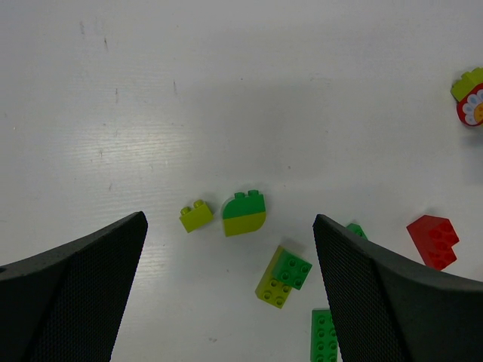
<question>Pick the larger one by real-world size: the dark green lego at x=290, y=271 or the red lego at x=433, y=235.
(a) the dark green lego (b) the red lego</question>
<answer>(b)</answer>
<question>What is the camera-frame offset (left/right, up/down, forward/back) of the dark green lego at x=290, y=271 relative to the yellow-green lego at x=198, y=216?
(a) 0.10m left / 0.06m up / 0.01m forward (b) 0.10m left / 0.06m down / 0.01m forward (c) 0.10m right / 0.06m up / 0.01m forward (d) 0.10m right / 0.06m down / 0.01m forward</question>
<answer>(d)</answer>
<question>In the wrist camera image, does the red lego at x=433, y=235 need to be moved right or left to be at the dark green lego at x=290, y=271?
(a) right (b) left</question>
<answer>(b)</answer>
